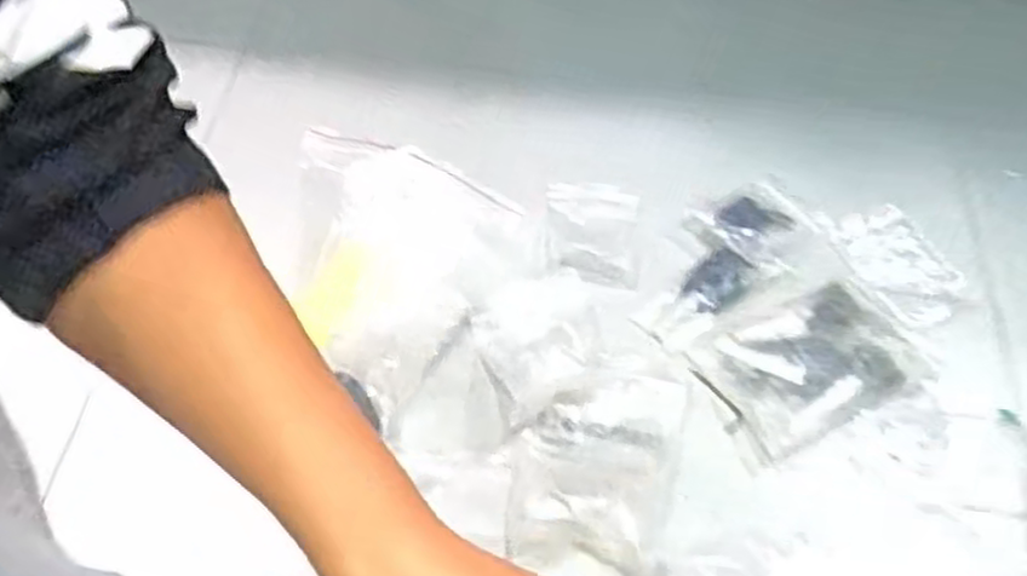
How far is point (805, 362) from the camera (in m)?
0.557
